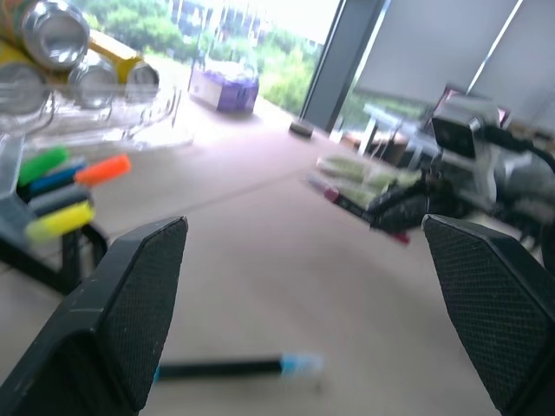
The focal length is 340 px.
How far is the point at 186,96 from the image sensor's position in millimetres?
694

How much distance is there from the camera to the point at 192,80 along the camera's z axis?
68.0cm

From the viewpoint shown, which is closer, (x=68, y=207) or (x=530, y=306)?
(x=530, y=306)

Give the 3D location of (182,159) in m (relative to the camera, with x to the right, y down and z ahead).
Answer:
(-0.127, -0.067, 0.458)

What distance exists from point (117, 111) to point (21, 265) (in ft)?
0.85

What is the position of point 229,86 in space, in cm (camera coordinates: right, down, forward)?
(-8.9, -22.8, 63.2)

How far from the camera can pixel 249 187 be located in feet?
1.46

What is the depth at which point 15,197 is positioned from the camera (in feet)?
0.59

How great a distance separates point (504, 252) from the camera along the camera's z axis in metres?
0.07

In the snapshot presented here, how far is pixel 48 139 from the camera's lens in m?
0.35

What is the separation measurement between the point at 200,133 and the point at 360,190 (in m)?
0.27

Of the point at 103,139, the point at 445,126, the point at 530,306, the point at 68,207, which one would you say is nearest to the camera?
the point at 530,306

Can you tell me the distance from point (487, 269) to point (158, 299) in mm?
72

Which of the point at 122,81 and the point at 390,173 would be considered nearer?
the point at 122,81

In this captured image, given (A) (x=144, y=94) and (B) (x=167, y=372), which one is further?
(A) (x=144, y=94)

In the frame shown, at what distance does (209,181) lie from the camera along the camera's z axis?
42.7 cm

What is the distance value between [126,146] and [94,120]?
4.9cm

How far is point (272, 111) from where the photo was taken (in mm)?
800

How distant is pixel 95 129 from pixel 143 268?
375 mm

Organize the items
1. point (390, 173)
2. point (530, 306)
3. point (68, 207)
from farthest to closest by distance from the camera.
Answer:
1. point (390, 173)
2. point (68, 207)
3. point (530, 306)

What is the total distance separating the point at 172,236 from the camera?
8.9cm

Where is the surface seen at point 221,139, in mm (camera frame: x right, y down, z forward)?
(-91, -114, 557)

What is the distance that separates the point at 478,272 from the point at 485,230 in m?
0.01
